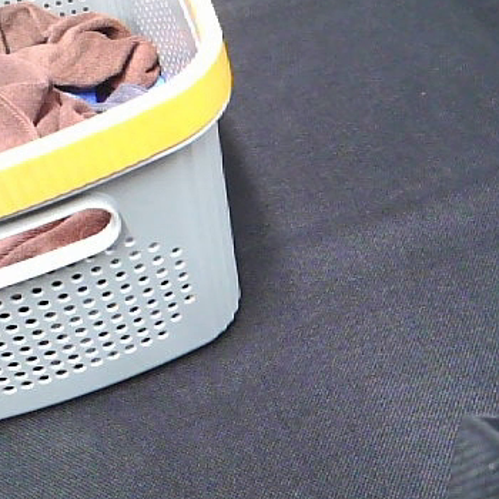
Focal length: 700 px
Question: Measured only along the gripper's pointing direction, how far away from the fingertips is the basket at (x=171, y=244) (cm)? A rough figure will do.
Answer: 24 cm

